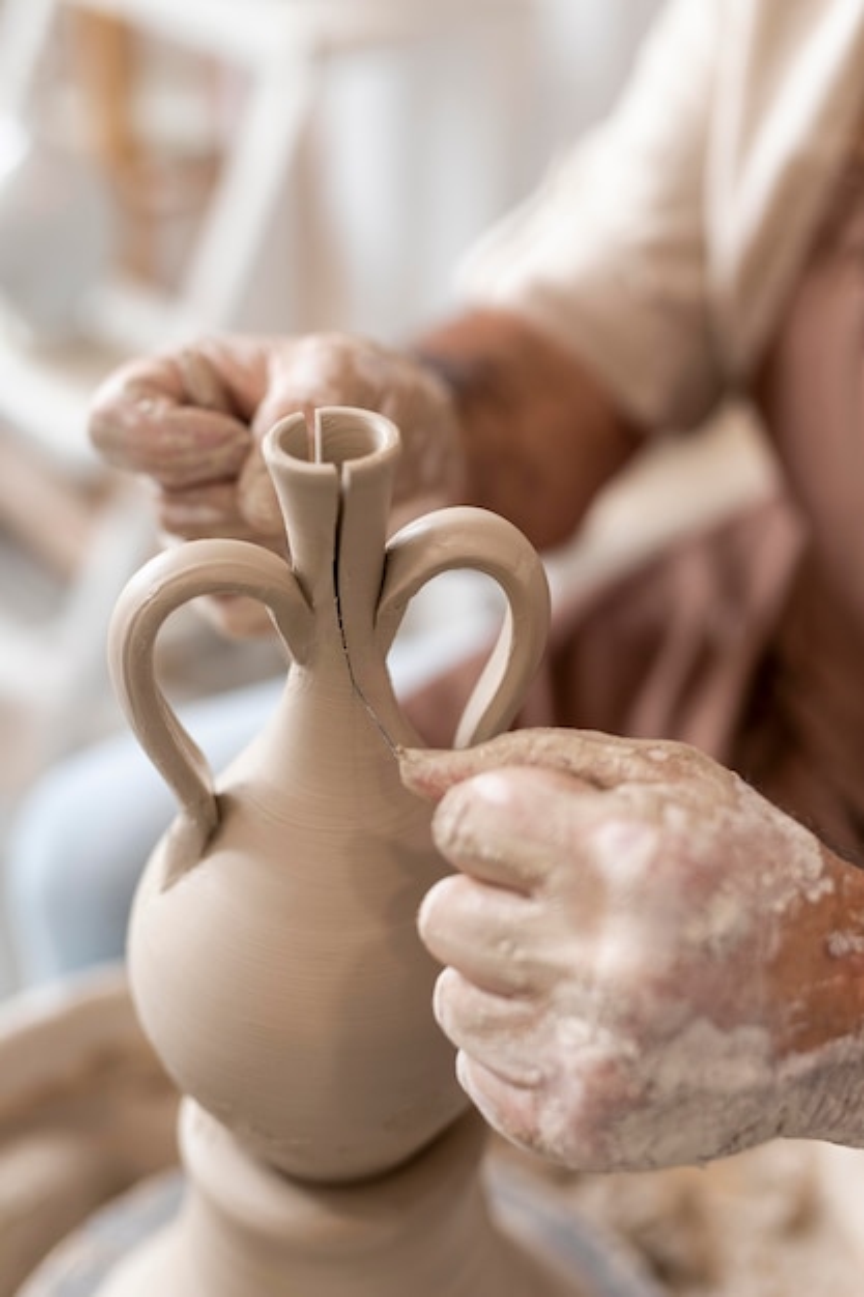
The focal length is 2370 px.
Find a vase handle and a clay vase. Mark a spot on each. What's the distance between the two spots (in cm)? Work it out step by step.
Vase handle: at (141, 664), depth ≈ 59.3 cm
Clay vase: at (309, 819), depth ≈ 62.2 cm
Offset across the image ≈ 5.8 cm
Depth offset = 62.2 - 59.3 = 2.9 cm
Distance = √(offset across the image² + depth offset²) = √(5.8² + 2.9²) = 6.5 cm
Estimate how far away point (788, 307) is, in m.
0.882
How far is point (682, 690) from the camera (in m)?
0.900
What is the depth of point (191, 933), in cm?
63.0
